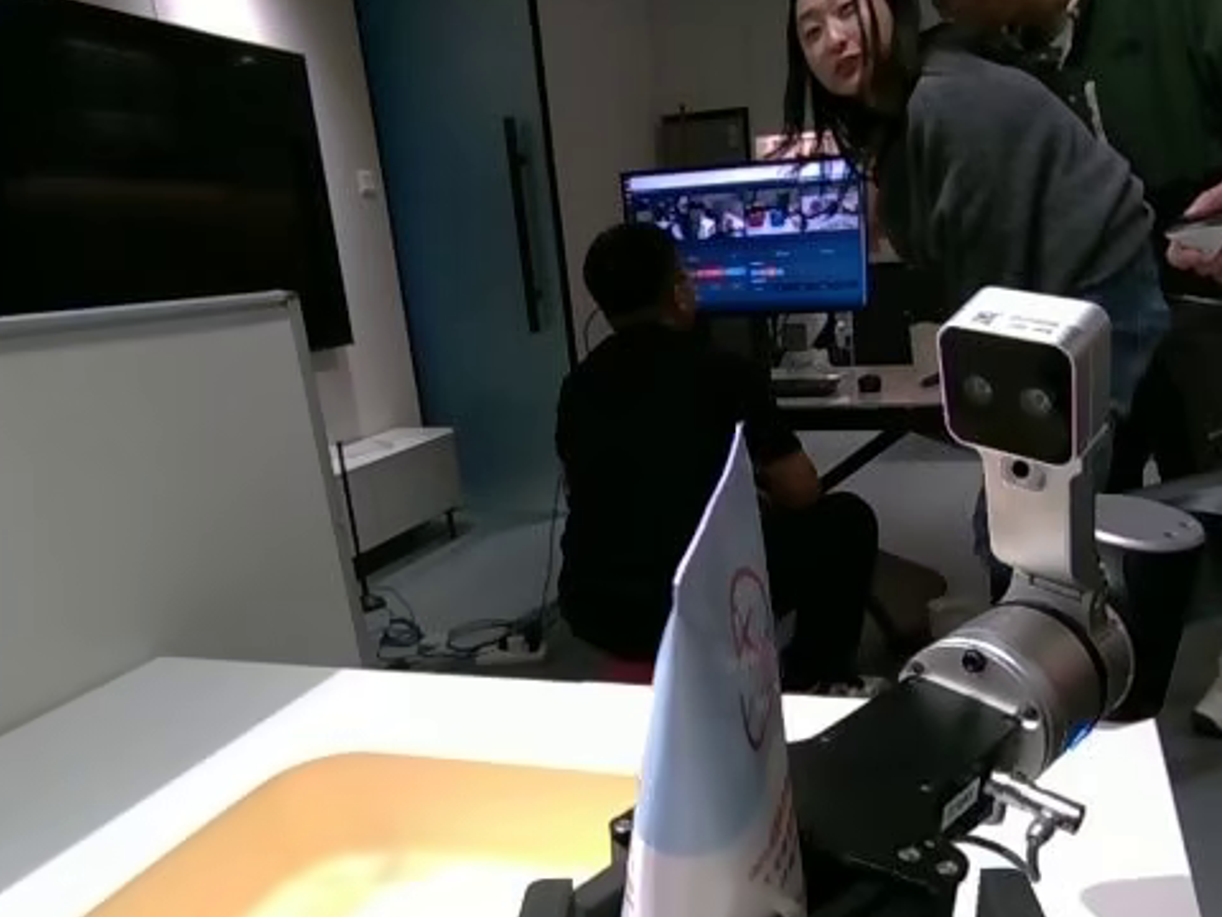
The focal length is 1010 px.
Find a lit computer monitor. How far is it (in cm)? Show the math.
Pixel: (742, 235)
Edges: (742, 163), (753, 310)
Apparent span = sqrt((753 - 742)^2 + (310 - 163)^2) = 147 px
Physical span: about 32.7 cm
Distance = focal length * physical span / apparent span = 1010 * 32.7 / 147 = 224.7 cm
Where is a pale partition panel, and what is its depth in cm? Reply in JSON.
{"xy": [128, 495], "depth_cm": 98.3}
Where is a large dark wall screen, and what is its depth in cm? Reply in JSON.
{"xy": [100, 151], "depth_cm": 253.6}
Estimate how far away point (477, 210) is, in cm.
368.2
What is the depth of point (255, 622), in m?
1.17
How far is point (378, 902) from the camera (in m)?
0.62
